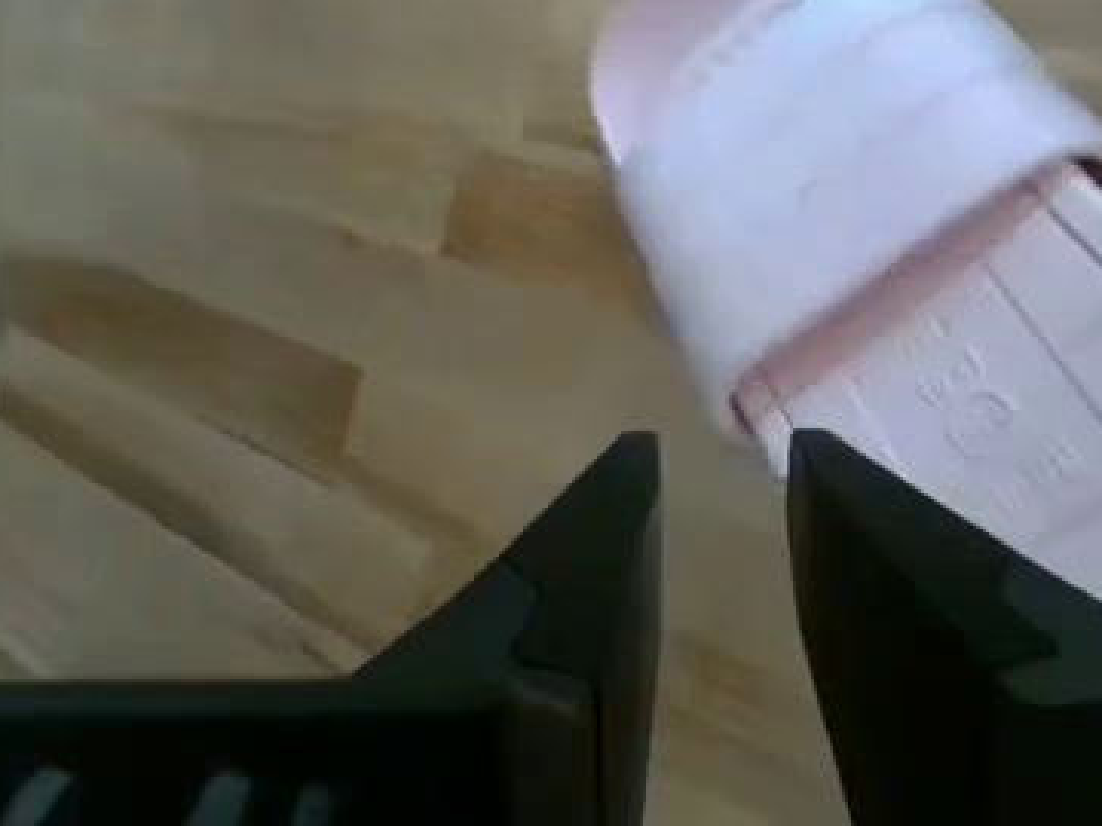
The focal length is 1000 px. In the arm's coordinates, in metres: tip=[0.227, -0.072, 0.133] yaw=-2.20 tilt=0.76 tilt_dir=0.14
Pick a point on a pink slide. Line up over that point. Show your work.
Pink slide: pixel (990, 331)
Spot straight below the gripper: (968, 470)
Error right in the picture: about 0.005 m
Error up in the picture: about 0.026 m
Picture right, in the arm's axes = (cos(yaw), sin(yaw)) = (cos(-2.20), sin(-2.20)) = (-0.589, -0.808)
Picture up, in the arm's axes = (-sin(yaw), cos(yaw)) = (0.808, -0.589)
Move = error right * picture right + error up * picture up = 0.005 * (-0.589, -0.808) + 0.026 * (0.808, -0.589) = (0.018, -0.019) m
Goal = tip + move = (0.227, -0.072) + (0.018, -0.019) = (0.245, -0.091) m
Distance to move = sqrt(0.018^2 + (-0.019)^2) = 0.026 m
Lined up before the move (within 0.02 m)? 0.026 >= 0.02, so no
